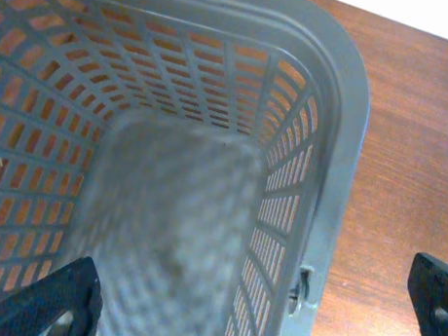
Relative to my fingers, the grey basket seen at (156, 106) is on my left.
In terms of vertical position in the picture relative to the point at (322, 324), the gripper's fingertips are further up.
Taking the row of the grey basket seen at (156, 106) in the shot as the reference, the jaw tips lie below it.
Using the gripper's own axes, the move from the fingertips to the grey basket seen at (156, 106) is 0.133 m left, 0.047 m down and 0.338 m forward.
